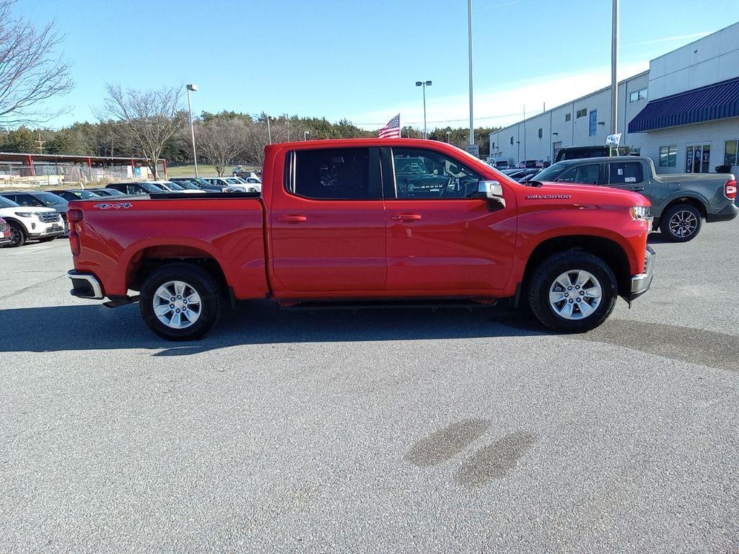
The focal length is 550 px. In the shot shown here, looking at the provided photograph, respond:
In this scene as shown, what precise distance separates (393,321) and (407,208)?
1484mm

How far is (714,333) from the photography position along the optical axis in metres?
5.43

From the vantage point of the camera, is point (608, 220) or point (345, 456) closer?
point (345, 456)

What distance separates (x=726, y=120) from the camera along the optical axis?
24.5 meters

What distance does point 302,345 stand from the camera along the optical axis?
551 cm

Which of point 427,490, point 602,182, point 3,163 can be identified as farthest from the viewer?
point 3,163

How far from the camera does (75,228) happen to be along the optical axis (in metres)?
5.50

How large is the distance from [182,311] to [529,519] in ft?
13.5

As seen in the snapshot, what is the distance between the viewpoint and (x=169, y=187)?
30.7 metres

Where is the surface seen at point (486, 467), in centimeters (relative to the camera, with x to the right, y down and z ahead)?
(69, 113, 322)

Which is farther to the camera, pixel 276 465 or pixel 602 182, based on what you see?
pixel 602 182

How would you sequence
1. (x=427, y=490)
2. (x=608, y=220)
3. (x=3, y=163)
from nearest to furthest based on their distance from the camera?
(x=427, y=490) < (x=608, y=220) < (x=3, y=163)

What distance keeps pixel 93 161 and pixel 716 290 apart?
74759 millimetres

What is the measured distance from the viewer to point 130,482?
10.4 feet

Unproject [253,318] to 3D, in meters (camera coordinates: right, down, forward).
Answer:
(-1.40, 0.50, 6.60)

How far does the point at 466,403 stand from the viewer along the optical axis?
4.07m

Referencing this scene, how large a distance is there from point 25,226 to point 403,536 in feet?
52.0

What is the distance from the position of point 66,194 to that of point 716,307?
2299 cm

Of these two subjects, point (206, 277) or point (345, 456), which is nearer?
point (345, 456)

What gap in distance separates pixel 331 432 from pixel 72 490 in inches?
61.4

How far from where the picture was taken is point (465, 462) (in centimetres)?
328

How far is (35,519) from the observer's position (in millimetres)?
2850

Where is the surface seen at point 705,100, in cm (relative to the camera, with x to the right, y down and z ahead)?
(1547, -813, 2511)
